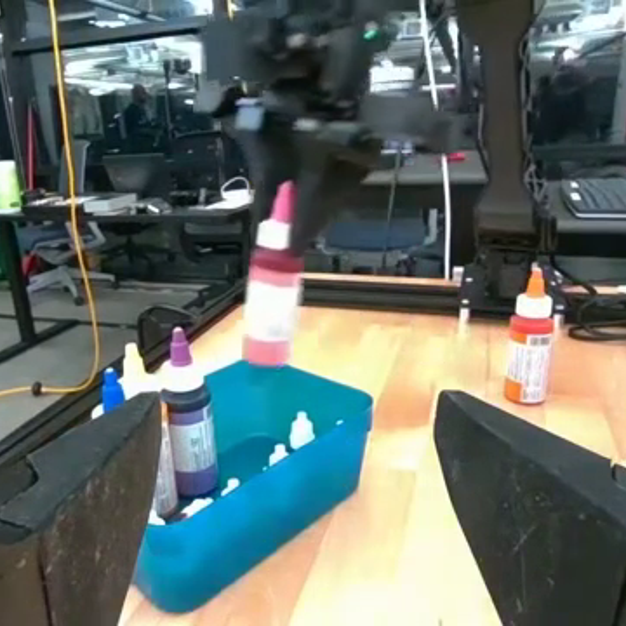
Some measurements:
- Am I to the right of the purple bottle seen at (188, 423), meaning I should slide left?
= yes
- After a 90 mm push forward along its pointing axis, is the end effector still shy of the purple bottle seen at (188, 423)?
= yes
